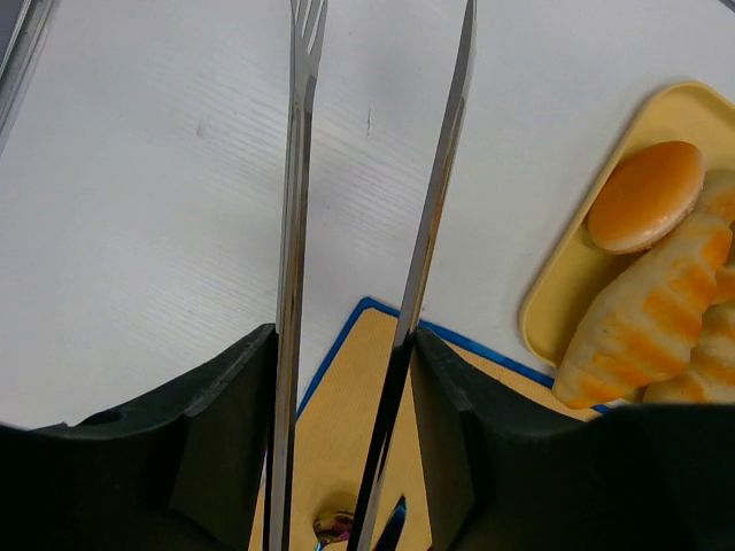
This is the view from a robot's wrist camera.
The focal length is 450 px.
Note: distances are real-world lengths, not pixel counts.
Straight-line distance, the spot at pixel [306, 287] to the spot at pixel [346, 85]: 0.136 m.
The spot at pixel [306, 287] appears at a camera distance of 0.314 m.
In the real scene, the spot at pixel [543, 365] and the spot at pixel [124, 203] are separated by 0.323 m, point to point.
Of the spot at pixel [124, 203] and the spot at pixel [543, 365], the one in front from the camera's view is the spot at pixel [124, 203].
